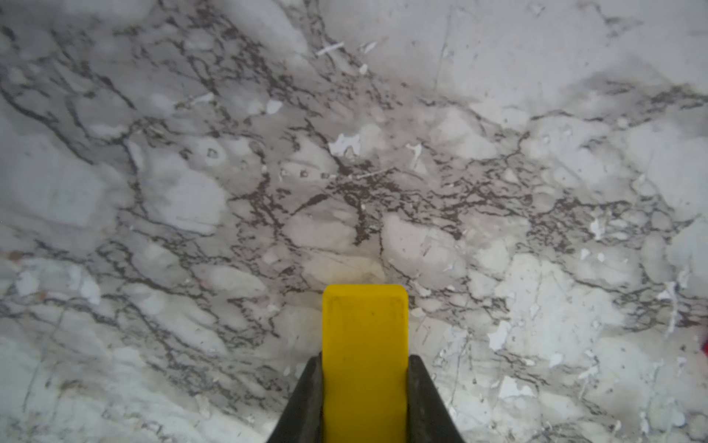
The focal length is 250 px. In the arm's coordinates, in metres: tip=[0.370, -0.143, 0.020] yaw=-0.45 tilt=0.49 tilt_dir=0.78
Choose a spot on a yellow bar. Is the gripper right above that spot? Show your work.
Yellow bar: pixel (365, 311)
Where the gripper would land: (357, 366)
Offset right in the image: about 0.001 m
Offset up in the image: about 0.024 m
Image right, in the arm's axes = (cos(yaw), sin(yaw)) = (cos(-0.45), sin(-0.45)) = (0.900, -0.435)
Image up, in the arm's axes = (-sin(yaw), cos(yaw)) = (0.435, 0.900)
Move = offset right * image right + offset up * image up = 0.001 * (0.900, -0.435) + 0.024 * (0.435, 0.900) = (0.011, 0.021) m
Goal = tip + move = (0.370, -0.143) + (0.011, 0.021) = (0.381, -0.122) m
Distance to move = sqrt(0.011^2 + 0.021^2) = 0.024 m
Lined up (within 0.02 m)? 0.024 >= 0.02, so no
